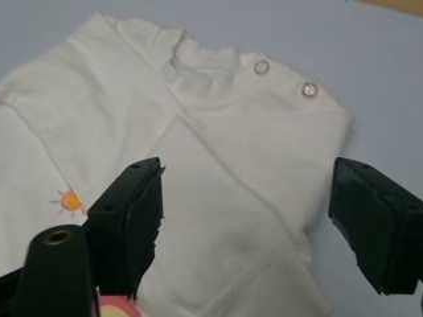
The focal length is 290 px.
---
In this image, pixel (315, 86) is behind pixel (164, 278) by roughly 4.4 cm.
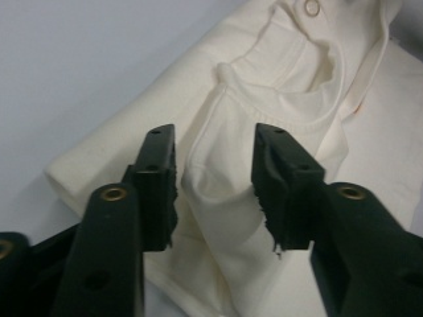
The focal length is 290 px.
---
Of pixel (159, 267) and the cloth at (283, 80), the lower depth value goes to pixel (159, 267).
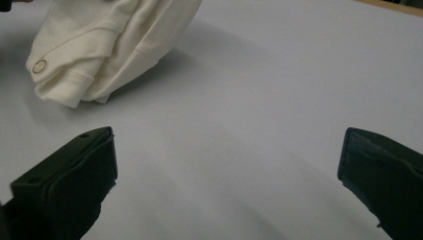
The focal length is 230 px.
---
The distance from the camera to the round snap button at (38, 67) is 16.9 cm.
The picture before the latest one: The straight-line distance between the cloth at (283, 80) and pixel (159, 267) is 12.0 cm.
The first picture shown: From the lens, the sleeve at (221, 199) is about 18.5 cm away.
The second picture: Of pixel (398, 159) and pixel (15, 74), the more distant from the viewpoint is pixel (398, 159).
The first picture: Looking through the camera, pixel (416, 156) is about 18.9 cm away.
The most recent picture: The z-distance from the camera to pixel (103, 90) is 17.6 cm.
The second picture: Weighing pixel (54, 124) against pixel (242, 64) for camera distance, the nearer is pixel (54, 124).
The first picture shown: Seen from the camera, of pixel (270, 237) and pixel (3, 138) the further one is pixel (3, 138).
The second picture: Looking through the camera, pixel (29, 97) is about 13.3 cm away.
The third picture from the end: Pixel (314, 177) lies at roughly 18.4 cm from the camera.
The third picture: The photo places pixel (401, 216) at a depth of 6.5 cm.
